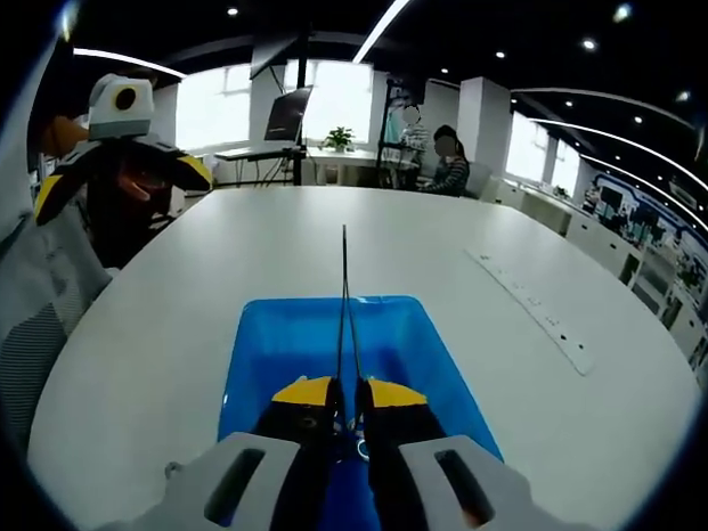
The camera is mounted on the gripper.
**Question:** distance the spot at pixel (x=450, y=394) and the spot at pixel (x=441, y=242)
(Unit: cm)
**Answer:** 33.9 cm

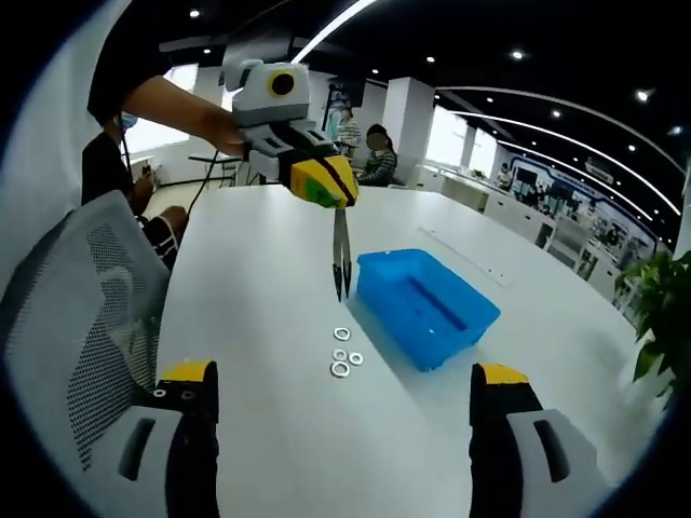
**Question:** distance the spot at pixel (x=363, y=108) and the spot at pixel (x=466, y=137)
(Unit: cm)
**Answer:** 299.5 cm

